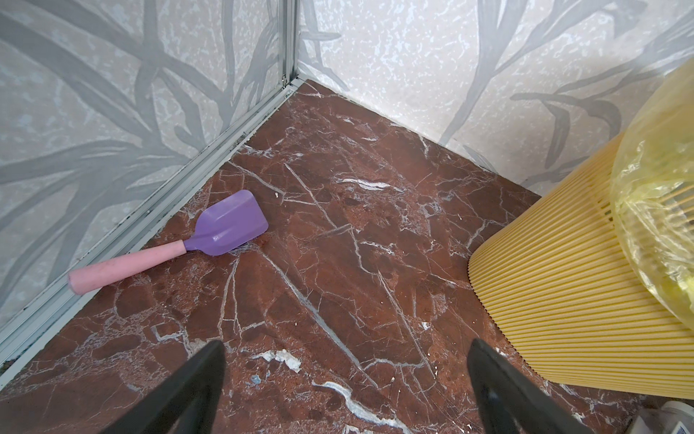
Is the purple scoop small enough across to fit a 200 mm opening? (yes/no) Yes.
